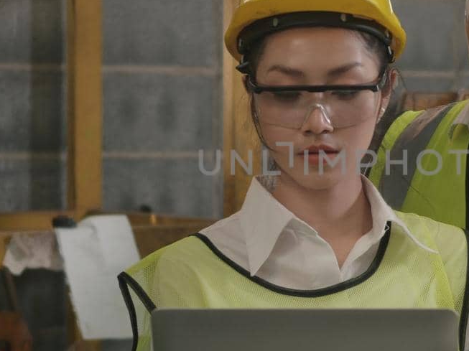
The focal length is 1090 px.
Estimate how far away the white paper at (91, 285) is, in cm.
244.3
